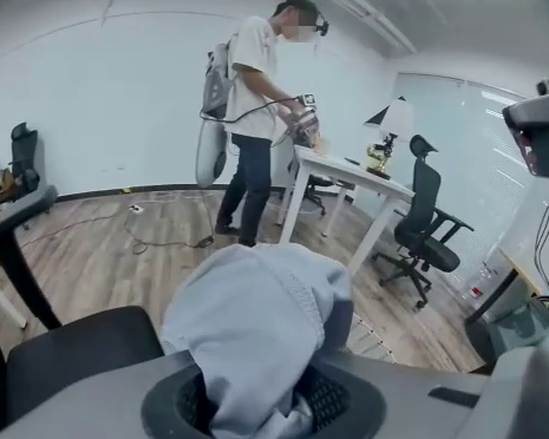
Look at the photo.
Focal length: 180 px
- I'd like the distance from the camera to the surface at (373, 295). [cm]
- That's 119.6 centimeters.
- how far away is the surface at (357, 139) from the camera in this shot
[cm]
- About 273.4 centimeters from the camera.
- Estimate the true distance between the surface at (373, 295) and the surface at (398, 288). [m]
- 0.366 meters
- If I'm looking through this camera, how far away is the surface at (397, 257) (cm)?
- Its depth is about 182.8 centimeters.
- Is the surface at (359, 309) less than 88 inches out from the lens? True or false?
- True
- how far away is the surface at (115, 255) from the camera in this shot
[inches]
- Close to 38.1 inches.
